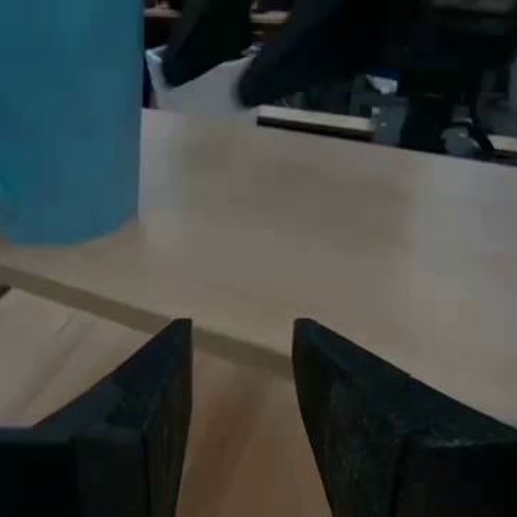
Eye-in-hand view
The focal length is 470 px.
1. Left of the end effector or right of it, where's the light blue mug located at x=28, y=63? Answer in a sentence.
Aligning the TCP with the light blue mug requires a shift to the left.
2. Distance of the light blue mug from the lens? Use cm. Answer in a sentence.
From where the picture was taken, the light blue mug is about 14.6 cm away.
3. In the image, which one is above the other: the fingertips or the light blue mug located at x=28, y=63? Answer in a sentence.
The light blue mug located at x=28, y=63 appears above the fingertips in the image.
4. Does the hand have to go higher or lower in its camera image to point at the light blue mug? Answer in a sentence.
Per the wrist feed, pointing the jaws at the light blue mug needs a move up.
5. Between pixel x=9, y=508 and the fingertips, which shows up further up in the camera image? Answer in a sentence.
In the camera image, the fingertips appear further up.
